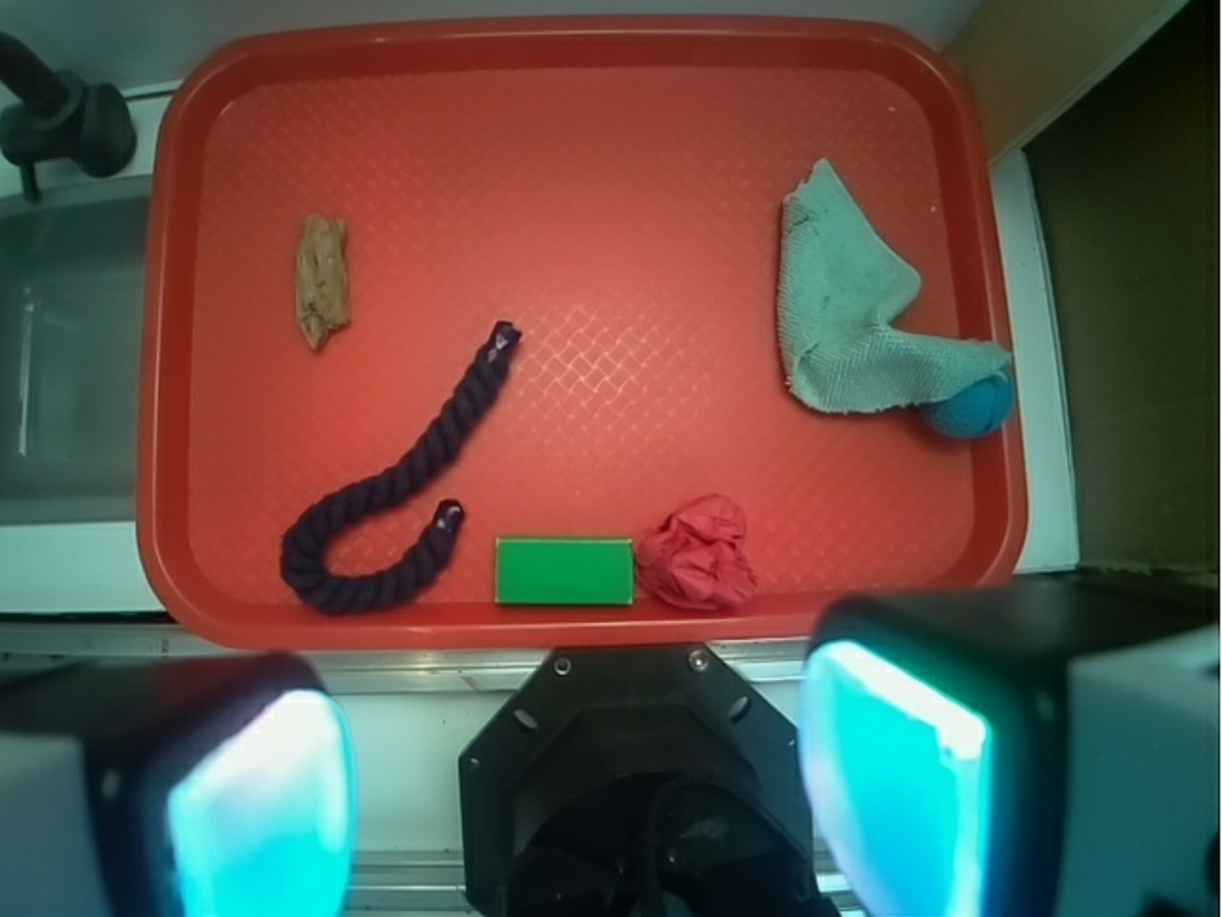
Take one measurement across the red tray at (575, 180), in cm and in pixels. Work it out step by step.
Real size: about 40.2 cm
Edges: (144, 343), (1005, 319)
Apparent size = sqrt((1005 - 144)^2 + (343 - 319)^2) = 861 px
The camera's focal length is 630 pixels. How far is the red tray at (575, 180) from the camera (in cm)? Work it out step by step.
Distance = focal length * real size / apparent size = 630 * 40.2 / 861 = 29.4 cm
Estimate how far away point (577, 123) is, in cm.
30.6
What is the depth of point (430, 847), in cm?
28.4
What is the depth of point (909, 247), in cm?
30.7
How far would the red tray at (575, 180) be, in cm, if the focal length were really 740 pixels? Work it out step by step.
Distance = focal length * real size / apparent size = 740 * 40.2 / 861 = 34.6 cm
